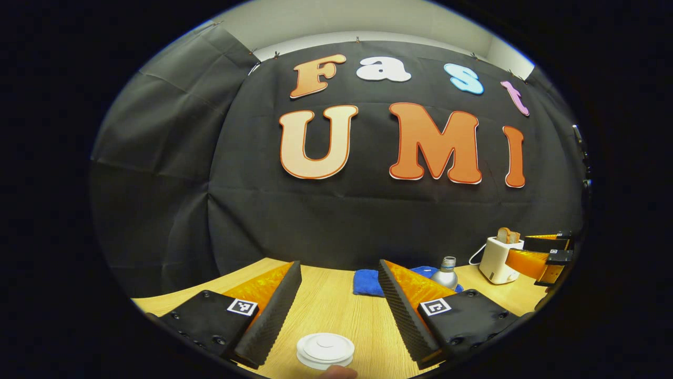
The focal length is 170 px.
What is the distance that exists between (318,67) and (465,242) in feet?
3.557

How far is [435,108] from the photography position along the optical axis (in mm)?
468

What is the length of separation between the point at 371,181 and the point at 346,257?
33.5cm

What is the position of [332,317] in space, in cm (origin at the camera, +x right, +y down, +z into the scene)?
(-1.1, 32.9, 29.4)

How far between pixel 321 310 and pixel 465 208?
1.870 ft

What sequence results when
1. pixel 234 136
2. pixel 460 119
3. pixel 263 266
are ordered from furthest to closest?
pixel 234 136 > pixel 263 266 > pixel 460 119

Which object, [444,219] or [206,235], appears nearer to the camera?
[444,219]

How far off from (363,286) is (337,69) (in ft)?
3.193

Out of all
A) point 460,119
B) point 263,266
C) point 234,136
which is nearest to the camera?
point 460,119

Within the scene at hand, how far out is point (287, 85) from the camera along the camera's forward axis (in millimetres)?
616

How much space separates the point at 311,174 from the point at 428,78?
68.7cm

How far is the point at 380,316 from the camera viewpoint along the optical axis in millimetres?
286

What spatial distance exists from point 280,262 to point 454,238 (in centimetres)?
70.3

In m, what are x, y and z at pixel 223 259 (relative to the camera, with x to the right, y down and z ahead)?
(-0.541, 0.357, 0.616)

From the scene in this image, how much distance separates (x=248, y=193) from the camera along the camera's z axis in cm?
64.2

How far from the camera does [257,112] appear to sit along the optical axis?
0.631 meters

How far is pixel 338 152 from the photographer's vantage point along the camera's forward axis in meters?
0.580

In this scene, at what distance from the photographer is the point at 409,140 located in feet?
1.637

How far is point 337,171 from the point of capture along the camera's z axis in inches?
23.03

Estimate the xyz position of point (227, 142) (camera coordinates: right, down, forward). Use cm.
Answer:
(-50.8, -27.0, 63.1)

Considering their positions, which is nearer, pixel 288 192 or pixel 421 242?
pixel 421 242

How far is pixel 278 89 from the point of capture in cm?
62.1

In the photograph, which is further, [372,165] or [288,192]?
[288,192]
